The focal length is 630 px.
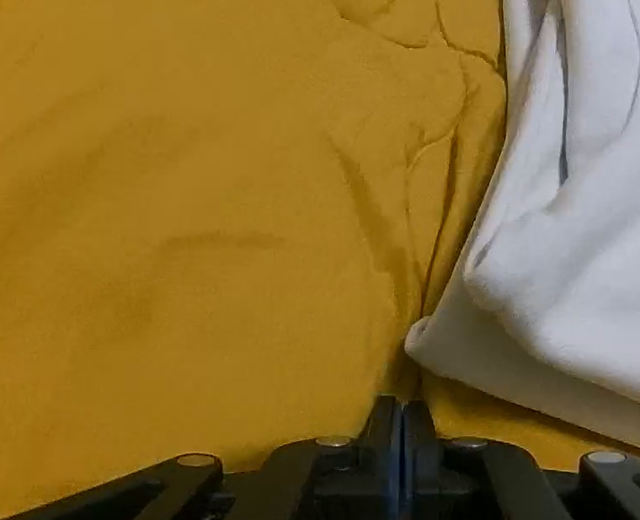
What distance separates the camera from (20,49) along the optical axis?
0.16 meters

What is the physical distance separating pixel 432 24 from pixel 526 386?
0.509ft

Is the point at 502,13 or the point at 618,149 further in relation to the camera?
the point at 502,13

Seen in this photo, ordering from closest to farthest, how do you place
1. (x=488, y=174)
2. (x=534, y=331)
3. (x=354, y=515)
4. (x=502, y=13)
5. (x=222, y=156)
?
1. (x=354, y=515)
2. (x=534, y=331)
3. (x=222, y=156)
4. (x=488, y=174)
5. (x=502, y=13)

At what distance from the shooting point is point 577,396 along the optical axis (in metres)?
0.16

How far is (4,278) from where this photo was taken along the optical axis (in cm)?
14.2

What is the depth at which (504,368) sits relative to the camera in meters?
0.16

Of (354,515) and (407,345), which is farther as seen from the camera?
(407,345)

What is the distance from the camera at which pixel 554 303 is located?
0.15m

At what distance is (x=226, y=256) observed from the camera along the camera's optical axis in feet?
0.54

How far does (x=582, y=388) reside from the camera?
0.16 metres

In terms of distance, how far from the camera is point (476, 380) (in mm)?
159

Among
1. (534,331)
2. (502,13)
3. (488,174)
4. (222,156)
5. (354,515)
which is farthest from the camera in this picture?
(502,13)

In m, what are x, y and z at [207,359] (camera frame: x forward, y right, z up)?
(0.152, -0.028, -0.024)

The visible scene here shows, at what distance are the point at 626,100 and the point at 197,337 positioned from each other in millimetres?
166

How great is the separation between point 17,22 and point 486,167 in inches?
6.34

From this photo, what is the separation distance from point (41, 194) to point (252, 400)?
0.247 feet

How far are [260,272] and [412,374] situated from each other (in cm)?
4.8

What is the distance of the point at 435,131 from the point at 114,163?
0.11 metres

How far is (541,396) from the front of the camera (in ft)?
0.52

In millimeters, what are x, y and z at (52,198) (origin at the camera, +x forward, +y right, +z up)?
(153, -70, 16)

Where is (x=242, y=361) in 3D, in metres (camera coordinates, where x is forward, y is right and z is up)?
(0.153, -0.019, -0.025)

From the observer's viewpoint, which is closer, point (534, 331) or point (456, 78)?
point (534, 331)
